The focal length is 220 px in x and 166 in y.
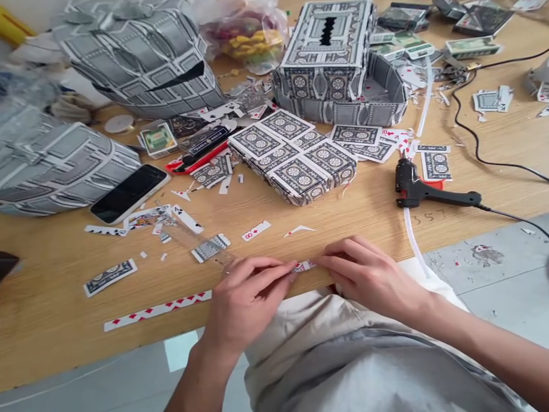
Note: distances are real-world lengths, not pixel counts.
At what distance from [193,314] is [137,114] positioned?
52.6cm

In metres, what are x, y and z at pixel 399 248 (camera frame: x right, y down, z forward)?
(0.177, 0.080, 0.293)

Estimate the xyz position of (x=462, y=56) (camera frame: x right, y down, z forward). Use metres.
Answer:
(0.376, -0.395, 0.383)

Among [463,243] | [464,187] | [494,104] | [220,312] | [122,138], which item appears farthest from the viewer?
[463,243]

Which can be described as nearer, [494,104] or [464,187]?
[464,187]

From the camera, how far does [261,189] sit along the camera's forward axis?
0.394m

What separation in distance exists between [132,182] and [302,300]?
477 millimetres

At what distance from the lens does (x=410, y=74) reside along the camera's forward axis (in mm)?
408

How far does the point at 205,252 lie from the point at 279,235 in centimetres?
12.1

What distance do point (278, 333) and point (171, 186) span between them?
39.9 cm

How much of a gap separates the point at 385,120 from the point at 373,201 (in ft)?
0.622

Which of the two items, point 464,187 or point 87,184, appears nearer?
point 464,187

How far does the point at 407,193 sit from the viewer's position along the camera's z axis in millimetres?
297

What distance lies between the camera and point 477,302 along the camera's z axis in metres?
0.808

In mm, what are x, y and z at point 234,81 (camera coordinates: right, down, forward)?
(-88, -384, 530)

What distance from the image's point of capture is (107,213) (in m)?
0.531

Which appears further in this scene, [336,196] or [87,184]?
[87,184]

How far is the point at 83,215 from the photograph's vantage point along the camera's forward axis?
18.60 inches

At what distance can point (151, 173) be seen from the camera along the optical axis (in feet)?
1.675

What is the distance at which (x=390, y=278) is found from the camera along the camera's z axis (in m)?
0.231

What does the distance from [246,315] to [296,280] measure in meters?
0.084

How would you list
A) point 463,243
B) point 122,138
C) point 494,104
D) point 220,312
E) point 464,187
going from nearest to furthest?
point 220,312 → point 464,187 → point 494,104 → point 122,138 → point 463,243

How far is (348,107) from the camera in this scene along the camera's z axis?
34.9cm
